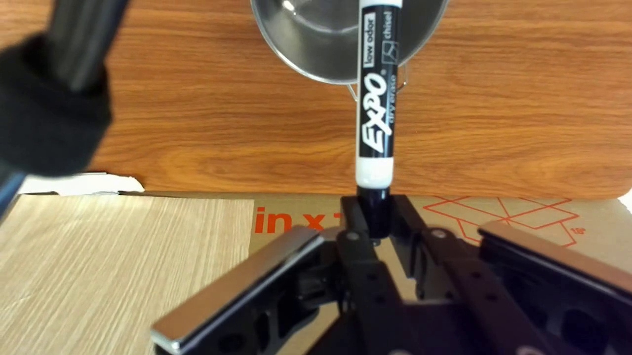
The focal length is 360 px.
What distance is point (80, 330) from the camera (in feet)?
0.831

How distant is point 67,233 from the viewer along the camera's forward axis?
31.5 centimetres

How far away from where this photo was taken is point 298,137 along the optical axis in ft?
1.028

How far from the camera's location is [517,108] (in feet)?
0.978

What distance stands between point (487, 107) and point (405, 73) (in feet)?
0.264

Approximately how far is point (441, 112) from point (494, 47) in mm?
61

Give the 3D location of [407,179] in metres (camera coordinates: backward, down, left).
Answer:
(-0.347, 0.001, -0.087)

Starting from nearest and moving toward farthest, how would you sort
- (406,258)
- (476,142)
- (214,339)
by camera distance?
(214,339), (406,258), (476,142)

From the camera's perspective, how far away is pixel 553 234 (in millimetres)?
335

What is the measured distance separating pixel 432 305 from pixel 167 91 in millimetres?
259

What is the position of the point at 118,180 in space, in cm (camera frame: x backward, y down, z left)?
(-33.7, 0.1, 18.4)

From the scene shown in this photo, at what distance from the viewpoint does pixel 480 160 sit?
333 mm

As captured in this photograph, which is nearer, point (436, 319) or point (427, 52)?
point (436, 319)

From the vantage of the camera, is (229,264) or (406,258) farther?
(229,264)

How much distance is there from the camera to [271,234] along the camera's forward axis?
32.4cm

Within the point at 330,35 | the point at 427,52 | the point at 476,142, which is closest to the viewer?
the point at 330,35

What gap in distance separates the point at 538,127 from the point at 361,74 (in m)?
0.233

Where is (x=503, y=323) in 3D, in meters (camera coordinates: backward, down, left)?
(-0.080, 0.032, -0.041)

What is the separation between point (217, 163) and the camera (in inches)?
13.00

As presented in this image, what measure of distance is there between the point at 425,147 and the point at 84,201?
32.1 cm

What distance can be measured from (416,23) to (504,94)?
0.472 feet

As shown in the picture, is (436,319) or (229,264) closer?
(436,319)

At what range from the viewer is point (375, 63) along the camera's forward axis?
0.488 ft
